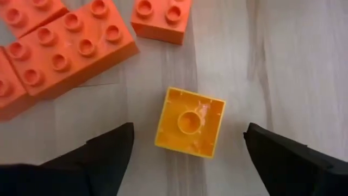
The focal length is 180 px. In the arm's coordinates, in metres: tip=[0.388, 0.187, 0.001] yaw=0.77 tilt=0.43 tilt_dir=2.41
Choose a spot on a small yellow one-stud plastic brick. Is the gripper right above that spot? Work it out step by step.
Small yellow one-stud plastic brick: pixel (190, 122)
Spot straight below the gripper: (191, 129)
Gap right in the picture: about -0.002 m
Gap up in the picture: about 0.005 m
Picture right, in the arm's axes = (cos(yaw), sin(yaw)) = (cos(0.77), sin(0.77)) = (0.718, 0.696)
Picture up, in the arm's axes = (-sin(yaw), cos(yaw)) = (-0.696, 0.718)
Move = gap right * picture right + gap up * picture up = -0.002 * (0.718, 0.696) + 0.005 * (-0.696, 0.718) = (-0.005, 0.002) m
New position = tip + move = (0.388, 0.187) + (-0.005, 0.002) = (0.383, 0.189) m
Distance to move = sqrt((-0.005)^2 + 0.002^2) = 0.005 m
Lined up (within 0.02 m)? 0.005 < 0.02, so yes
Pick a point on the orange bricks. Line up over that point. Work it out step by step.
Orange bricks: pixel (71, 46)
Spot straight below the gripper: (191, 129)
Gap right in the picture: about -0.066 m
Gap up in the picture: about 0.046 m
Picture right, in the arm's axes = (cos(yaw), sin(yaw)) = (cos(0.77), sin(0.77)) = (0.718, 0.696)
Picture up, in the arm's axes = (-sin(yaw), cos(yaw)) = (-0.696, 0.718)
Move = gap right * picture right + gap up * picture up = -0.066 * (0.718, 0.696) + 0.046 * (-0.696, 0.718) = (-0.079, -0.013) m
New position = tip + move = (0.388, 0.187) + (-0.079, -0.013) = (0.309, 0.174) m
Distance to move = sqrt((-0.079)^2 + (-0.013)^2) = 0.080 m
Lined up to begin with (within 0.02 m)? 0.080 >= 0.02, so no
